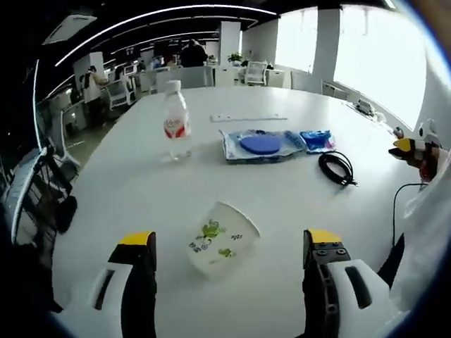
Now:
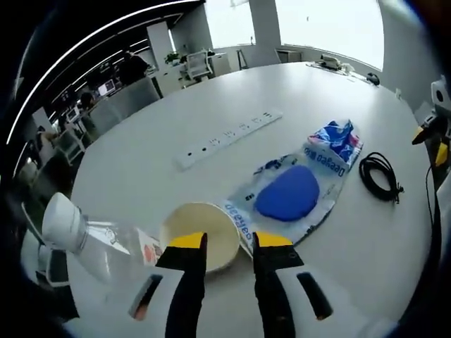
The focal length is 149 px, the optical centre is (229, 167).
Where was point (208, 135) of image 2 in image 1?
[235, 113]
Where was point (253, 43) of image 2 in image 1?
[309, 71]
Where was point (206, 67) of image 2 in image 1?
[262, 78]
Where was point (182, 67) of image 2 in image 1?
[242, 70]
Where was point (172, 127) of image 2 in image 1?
[215, 103]
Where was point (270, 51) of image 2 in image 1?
[318, 81]
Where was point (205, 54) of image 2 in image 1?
[265, 66]
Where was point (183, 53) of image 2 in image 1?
[247, 58]
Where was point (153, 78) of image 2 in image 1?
[213, 69]
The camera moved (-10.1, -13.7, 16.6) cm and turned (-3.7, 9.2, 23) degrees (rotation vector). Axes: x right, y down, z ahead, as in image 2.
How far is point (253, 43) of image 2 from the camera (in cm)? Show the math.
In image 1: (309, 71)
Lens distortion: too large to triangulate
Depth ≈ 222.6 cm
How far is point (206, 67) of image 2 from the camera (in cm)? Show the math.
In image 1: (262, 78)
Lens distortion: too large to triangulate
Depth ≈ 260.4 cm
